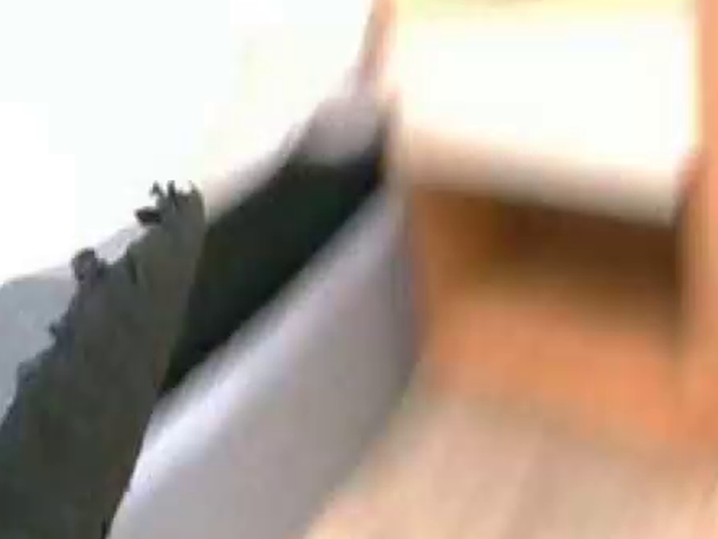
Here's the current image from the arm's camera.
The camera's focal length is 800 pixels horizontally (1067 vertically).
Input: Is pixel (281, 208) nearer the camera than pixel (609, 94), or is it the reverse?
Output: pixel (609, 94)
Input: What's the distance to pixel (283, 150) from the camera position (mm)? Number only.
Output: 952
Input: If I'm looking through this camera, how far away is pixel (424, 437) (mm)? Number only.
Output: 1015
Input: Need to know if pixel (551, 418) is further from the camera than pixel (218, 427). Reply YES or NO.
Output: YES
Input: Find the real distance, not the image one, between pixel (296, 289) and pixel (609, 94). Measure in mm. Number only.
Output: 415
Input: Depth estimate for pixel (296, 289), please. Measure in mm. Number only.
Output: 964
